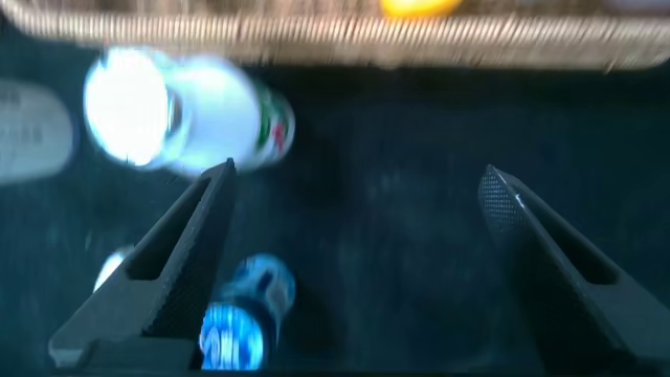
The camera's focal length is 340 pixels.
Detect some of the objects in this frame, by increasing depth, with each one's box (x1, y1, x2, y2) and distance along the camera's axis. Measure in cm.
- white bottle: [84, 48, 295, 178], 11.8 cm
- small white object: [84, 49, 169, 167], 11.8 cm
- small white object: [166, 57, 295, 177], 14.5 cm
- wicker basket: [0, 0, 670, 70], 16.1 cm
- blue bottle: [199, 254, 295, 371], 18.5 cm
- small white object: [0, 80, 75, 184], 22.3 cm

